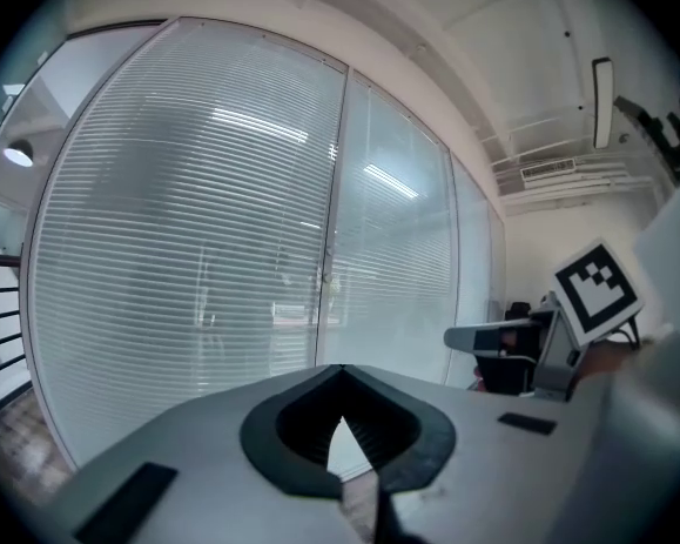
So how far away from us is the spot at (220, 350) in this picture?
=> 453mm
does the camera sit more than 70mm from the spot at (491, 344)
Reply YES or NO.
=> YES
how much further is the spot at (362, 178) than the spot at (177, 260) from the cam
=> 350mm
